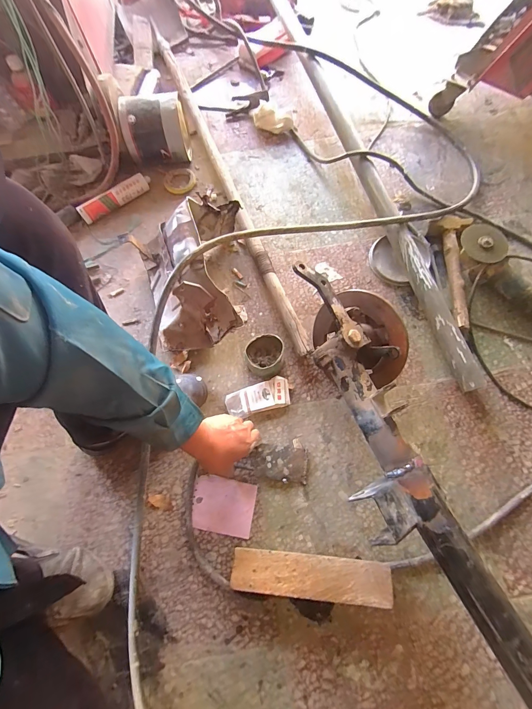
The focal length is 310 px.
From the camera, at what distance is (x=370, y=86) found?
3.213 ft

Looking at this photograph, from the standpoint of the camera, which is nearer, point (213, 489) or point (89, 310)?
point (89, 310)

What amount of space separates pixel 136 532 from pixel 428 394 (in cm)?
66.8

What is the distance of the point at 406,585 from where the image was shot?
55.3 cm

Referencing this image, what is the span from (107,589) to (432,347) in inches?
32.02

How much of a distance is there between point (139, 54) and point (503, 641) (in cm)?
180.6

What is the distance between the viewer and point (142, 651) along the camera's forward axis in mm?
526

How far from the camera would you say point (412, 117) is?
97.9cm

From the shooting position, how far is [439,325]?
0.680 m

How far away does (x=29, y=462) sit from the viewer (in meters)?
0.654

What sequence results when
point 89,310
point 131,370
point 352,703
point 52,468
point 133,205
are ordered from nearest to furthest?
1. point 89,310
2. point 131,370
3. point 352,703
4. point 52,468
5. point 133,205

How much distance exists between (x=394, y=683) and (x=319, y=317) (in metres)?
0.652

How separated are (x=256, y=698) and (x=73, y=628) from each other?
0.338 m

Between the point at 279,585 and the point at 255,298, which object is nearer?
the point at 279,585

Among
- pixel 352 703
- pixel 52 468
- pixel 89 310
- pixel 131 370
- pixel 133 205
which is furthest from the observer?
pixel 133 205

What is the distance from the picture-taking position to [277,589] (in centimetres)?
51.3

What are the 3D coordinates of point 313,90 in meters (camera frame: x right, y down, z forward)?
(0.162, -0.893, 1.034)

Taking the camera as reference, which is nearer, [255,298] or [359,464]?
[359,464]

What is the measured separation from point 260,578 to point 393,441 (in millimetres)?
326

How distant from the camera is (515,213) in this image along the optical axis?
0.839m

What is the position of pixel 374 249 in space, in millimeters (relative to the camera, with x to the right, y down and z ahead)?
(288, -277, 807)

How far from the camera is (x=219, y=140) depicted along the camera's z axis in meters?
0.991

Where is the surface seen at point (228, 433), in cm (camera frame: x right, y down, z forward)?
(-6.7, 14.0, 53.9)
